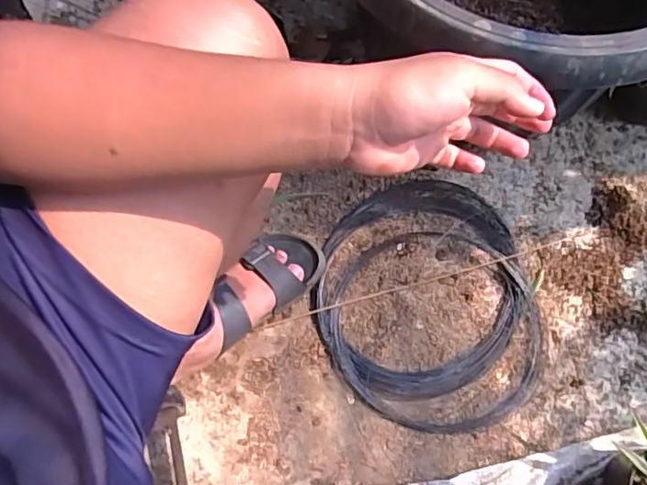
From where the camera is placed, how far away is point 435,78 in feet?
0.990

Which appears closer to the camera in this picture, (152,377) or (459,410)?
(152,377)

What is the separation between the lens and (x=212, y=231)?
1.464 ft

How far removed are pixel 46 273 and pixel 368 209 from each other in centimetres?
50.1

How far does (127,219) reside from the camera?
0.412 meters

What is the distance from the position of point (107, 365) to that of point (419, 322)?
459 millimetres

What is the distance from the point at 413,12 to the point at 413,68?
233mm

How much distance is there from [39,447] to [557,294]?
68.5 cm

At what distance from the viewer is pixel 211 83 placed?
0.332 meters

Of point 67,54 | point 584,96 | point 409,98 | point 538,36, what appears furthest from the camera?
point 584,96

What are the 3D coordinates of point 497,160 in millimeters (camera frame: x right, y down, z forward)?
(275, -130, 853)

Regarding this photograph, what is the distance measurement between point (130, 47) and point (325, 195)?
510 mm

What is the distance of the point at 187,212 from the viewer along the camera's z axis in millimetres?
420

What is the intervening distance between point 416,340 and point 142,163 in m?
0.529

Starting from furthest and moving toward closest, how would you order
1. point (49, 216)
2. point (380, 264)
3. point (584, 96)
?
point (380, 264)
point (584, 96)
point (49, 216)

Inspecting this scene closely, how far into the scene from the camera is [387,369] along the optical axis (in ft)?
2.515

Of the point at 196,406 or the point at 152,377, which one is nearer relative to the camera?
the point at 152,377

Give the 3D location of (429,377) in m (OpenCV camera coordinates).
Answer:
(0.147, 0.187, 0.753)

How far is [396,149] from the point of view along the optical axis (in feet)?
1.109

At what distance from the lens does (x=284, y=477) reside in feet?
2.414

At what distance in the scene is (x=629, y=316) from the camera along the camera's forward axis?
0.773 meters

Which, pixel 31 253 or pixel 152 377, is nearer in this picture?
pixel 31 253

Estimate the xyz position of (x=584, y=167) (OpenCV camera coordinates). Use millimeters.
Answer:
(411, -118, 841)
